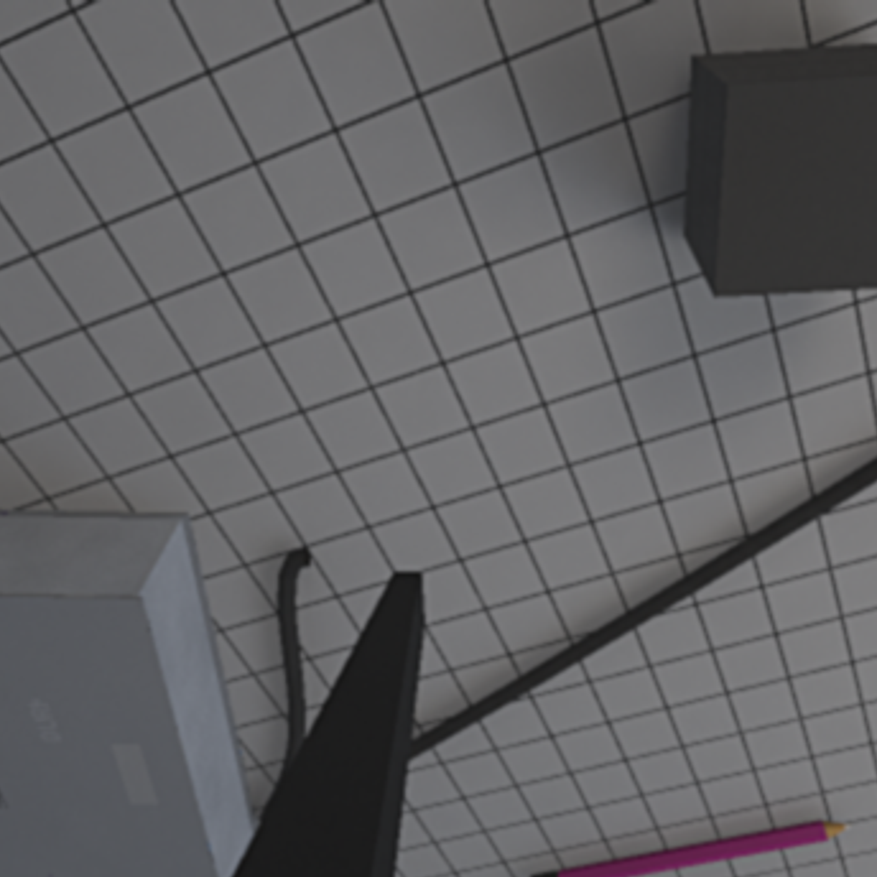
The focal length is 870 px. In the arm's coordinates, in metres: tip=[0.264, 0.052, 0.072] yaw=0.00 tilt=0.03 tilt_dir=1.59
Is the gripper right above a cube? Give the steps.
Cube: at (811, 166)
Spot straight below the gripper: (669, 307)
Gap right in the image ≈ 0.015 m
Gap up in the image ≈ 0.042 m
Image right, in the arm's axes = (cos(yaw), sin(yaw)) = (cos(0.00), sin(0.00)) = (1.000, 0.000)
Image up, in the arm's axes = (-sin(yaw), cos(yaw)) = (0.000, 1.000)
Move = gap right · image right + gap up · image up = 0.015 · (1.000, 0.000) + 0.042 · (0.000, 1.000) = (0.015, 0.042) m
Goal = tip + move = (0.264, 0.052) + (0.015, 0.042) = (0.279, 0.094) m
Length of the move = √(0.015² + 0.042²) = 0.045 m
Lined up (within 0.02 m)? 0.045 ≥ 0.02, so no
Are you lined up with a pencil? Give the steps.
Pencil: at (684, 855)
Spot straight below the gripper: (669, 307)
Gap right in the image ≈ 0.025 m
Gap up in the image ≈ -0.204 m
Image right, in the arm's axes = (cos(yaw), sin(yaw)) = (cos(0.00), sin(0.00)) = (1.000, 0.000)
Image up, in the arm's axes = (-sin(yaw), cos(yaw)) = (0.000, 1.000)
Move = gap right · image right + gap up · image up = 0.025 · (1.000, 0.000) + (-0.204) · (0.000, 1.000) = (0.025, -0.204) m
Goal = tip + move = (0.264, 0.052) + (0.025, -0.204) = (0.289, -0.152) m
Length of the move = √(0.025² + (-0.204)²) = 0.206 m
Lined up (within 0.02 m)? 0.206 ≥ 0.02, so no
